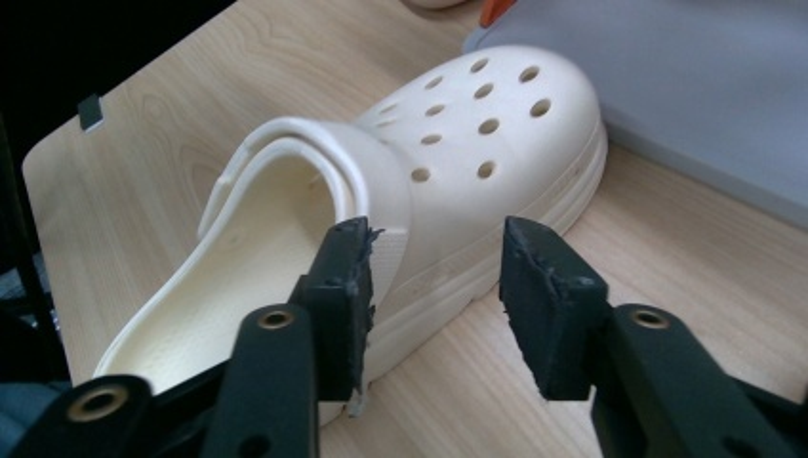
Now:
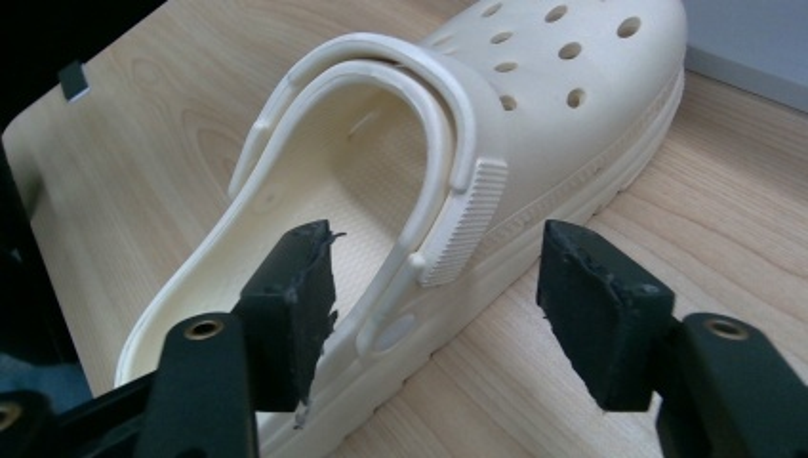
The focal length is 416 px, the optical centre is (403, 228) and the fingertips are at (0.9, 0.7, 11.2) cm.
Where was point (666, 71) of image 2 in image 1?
[573, 147]
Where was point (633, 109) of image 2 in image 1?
[539, 181]
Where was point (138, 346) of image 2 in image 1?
[112, 361]
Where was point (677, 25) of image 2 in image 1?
[584, 107]
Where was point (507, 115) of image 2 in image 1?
[414, 188]
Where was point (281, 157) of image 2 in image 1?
[240, 207]
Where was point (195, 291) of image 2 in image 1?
[167, 315]
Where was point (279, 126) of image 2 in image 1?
[237, 183]
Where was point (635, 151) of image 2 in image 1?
[560, 209]
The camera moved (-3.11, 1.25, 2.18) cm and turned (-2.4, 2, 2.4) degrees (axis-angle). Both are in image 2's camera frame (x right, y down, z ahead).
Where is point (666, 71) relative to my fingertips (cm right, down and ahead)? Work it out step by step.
In image 1: (573, 147)
Lens distortion: small
With the camera's turn undone = (573, 147) rotated by (2.4, -2, -2.4) degrees = (554, 123)
Parallax in x = 554 − 666 = -112 px
Pixels from centre = 554 − 403 = 151 px
Depth = (focal length × move right − pixels from centre × move ahead) ÷ parallax = (416 × (-3.11) − 151 × 2.18) ÷ (-112) = (-1293.76 − 329.18) ÷ (-112) = -1622.94 ÷ (-112) = 14.5 cm
Right of the camera = (x − centre x) × depth ÷ focal length = (666 − 403) × 14.5 ÷ 416 = 9.2 cm
Down from the camera = (y − centre y) × depth ÷ focal length = (71 − 228) × 14.5 ÷ 416 = -5.5 cm
From the fingertips = (right, down, depth) − fingertips = (9.2, -5.5, 14.5) − (0.9, 0.7, 11.2) = (8.3, -6.2, 3.3) cm
Between the fingers? no
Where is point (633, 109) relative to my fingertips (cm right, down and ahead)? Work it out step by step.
In image 1: (539, 181)
Lens distortion: small
With the camera's turn undone = (539, 181) rotated by (2.4, -2, -2.4) degrees = (521, 159)
Parallax in x = 521 − 633 = -112 px
Pixels from centre = 521 − 403 = 118 px
Depth = (focal length × move right − pixels from centre × move ahead) ÷ parallax = (416 × (-3.11) − 118 × 2.18) ÷ (-112) = (-1293.76 − 257.24) ÷ (-112) = -1551 ÷ (-112) = 13.8 cm
Right of the camera = (x − centre x) × depth ÷ focal length = (633 − 403) × 13.8 ÷ 416 = 7.6 cm
Down from the camera = (y − centre y) × depth ÷ focal length = (109 − 228) × 13.8 ÷ 416 = -3.9 cm
From the fingertips = (right, down, depth) − fingertips = (7.6, -3.9, 13.8) − (0.9, 0.7, 11.2) = (6.7, -4.6, 2.6) cm
Between the fingers? no
